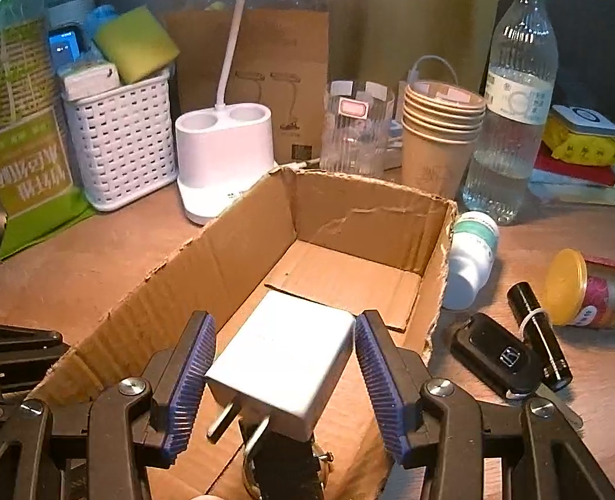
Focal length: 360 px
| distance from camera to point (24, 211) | 24 cm. |
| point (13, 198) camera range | 23 cm. |
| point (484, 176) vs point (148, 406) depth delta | 23 cm. |
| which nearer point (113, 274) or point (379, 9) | Point (113, 274). |
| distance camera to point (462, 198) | 34 cm. |
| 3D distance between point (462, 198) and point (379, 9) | 25 cm. |
